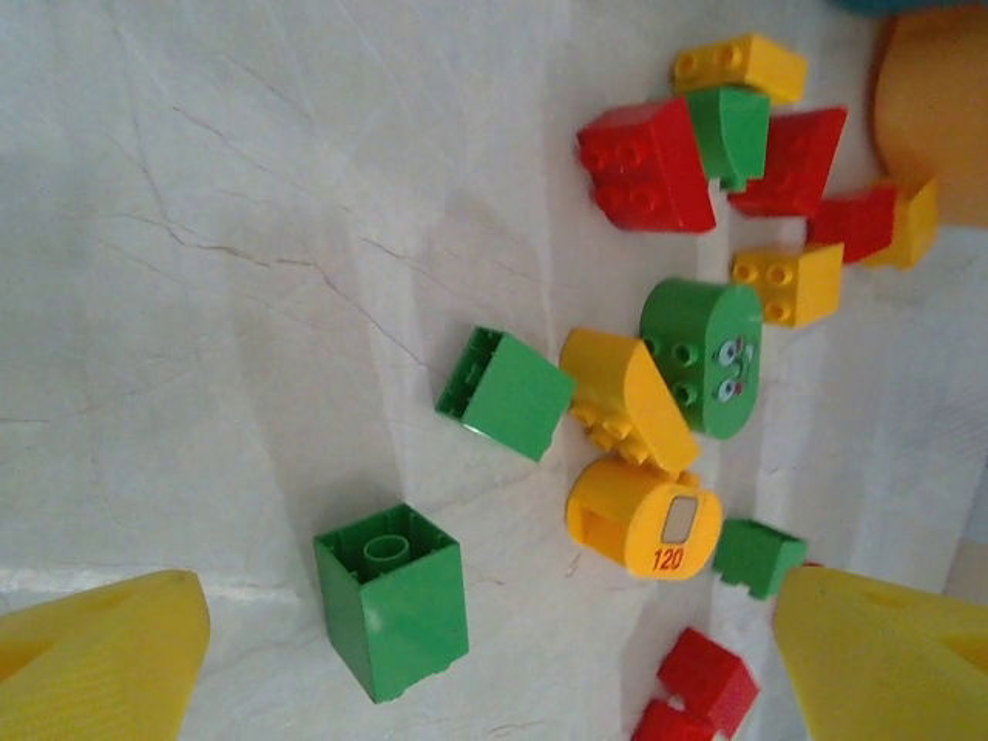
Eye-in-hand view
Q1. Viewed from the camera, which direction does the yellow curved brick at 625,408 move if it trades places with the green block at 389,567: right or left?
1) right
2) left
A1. 2) left

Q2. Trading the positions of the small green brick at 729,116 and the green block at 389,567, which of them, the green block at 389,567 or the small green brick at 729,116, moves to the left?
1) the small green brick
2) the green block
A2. 1) the small green brick

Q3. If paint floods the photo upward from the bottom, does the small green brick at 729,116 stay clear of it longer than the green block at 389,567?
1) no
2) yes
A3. 2) yes

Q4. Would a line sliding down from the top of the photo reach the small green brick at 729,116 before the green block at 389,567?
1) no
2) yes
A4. 2) yes

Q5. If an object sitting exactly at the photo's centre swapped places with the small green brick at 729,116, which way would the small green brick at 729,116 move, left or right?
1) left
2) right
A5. 1) left

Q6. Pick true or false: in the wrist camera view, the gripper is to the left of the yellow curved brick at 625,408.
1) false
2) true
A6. 2) true

